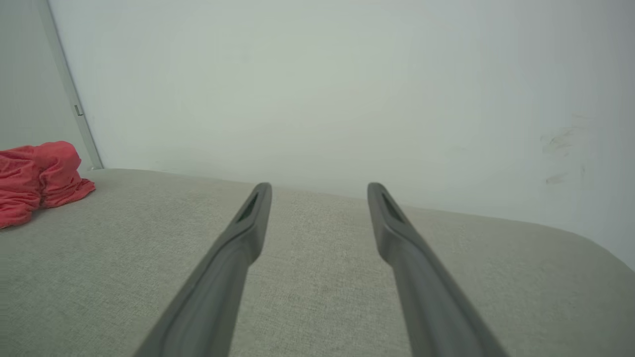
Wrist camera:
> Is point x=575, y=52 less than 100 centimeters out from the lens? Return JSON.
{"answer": true}
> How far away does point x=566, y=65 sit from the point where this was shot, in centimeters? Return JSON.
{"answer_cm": 44.8}
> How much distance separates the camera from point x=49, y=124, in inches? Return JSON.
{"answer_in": 28.0}
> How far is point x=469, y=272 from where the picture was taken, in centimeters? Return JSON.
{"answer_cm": 28.4}
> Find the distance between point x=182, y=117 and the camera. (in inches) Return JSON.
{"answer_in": 27.7}
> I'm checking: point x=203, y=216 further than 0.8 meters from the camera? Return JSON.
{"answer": false}
